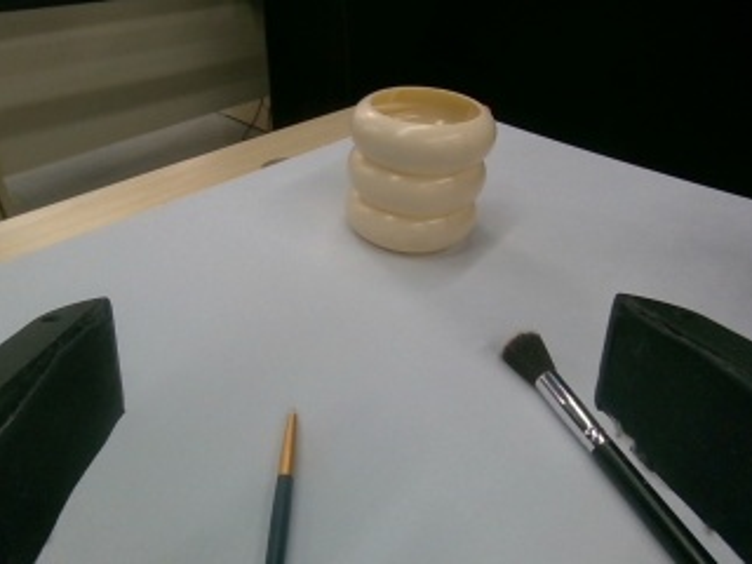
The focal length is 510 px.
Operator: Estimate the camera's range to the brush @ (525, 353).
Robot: 288 mm
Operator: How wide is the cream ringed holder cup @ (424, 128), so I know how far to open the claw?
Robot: 97 mm
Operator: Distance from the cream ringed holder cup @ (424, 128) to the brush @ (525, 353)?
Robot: 154 mm
